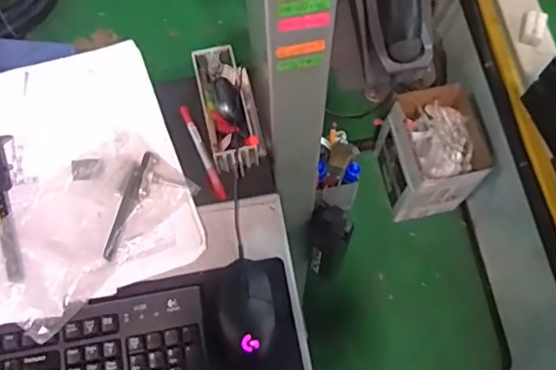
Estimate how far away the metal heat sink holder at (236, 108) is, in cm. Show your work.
Edge pixels: (212, 46), (242, 176)
Real size across the view ≈ 16.2 cm
Size in the image = √((242 - 212)² + (176 - 46)²) = 133 px
Focal length ≈ 520 px
Depth = focal length × real size / size in the image = 520 × 16.2 / 133 = 63.3 cm
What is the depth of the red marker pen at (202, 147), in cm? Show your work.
Edge pixels: (182, 105), (222, 200)
Real size across the view ≈ 12.7 cm
Size in the image = √((222 - 182)² + (200 - 105)²) = 103 px
Depth = focal length × real size / size in the image = 520 × 12.7 / 103 = 64.1 cm
